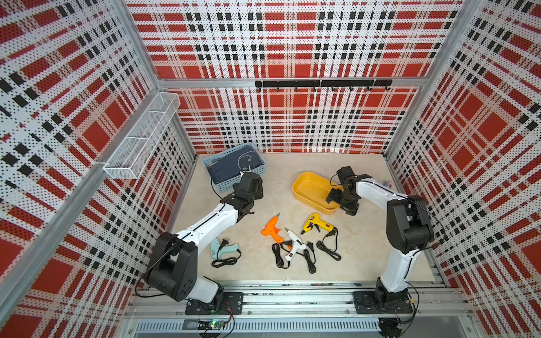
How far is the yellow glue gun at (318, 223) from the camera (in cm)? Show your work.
Endpoints: (317, 213), (319, 233)
True size ≈ 9.2 cm
Size in the image = √((319 − 317)² + (233 − 213)²) = 20 px
Focal length ≈ 210 px
Depth = focal length × true size / size in the image = 210 × 9.2 / 20 = 96.6 cm
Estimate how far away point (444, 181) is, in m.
0.853
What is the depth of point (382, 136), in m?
1.185
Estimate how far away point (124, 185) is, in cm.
73.9
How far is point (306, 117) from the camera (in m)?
1.097
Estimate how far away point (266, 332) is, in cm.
69.9
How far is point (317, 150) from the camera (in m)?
1.280
